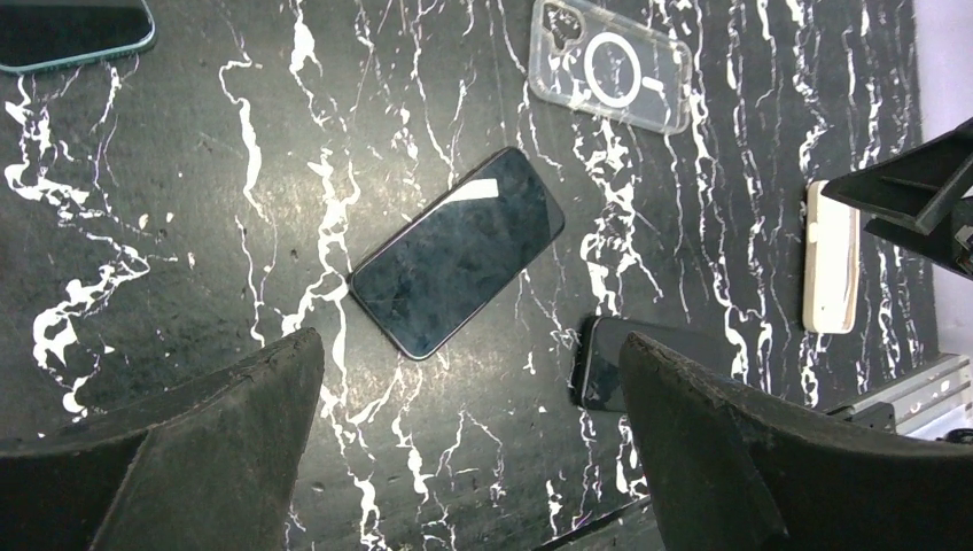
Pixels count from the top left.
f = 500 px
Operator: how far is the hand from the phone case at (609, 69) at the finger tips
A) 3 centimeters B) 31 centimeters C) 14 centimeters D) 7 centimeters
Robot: B)
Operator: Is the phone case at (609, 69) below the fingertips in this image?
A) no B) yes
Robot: A)
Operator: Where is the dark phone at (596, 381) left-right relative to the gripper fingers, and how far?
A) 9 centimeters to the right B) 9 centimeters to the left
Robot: A)
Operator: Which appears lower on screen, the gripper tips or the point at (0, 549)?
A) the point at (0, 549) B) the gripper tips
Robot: A)
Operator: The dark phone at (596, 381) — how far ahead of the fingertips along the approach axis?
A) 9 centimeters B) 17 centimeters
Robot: A)
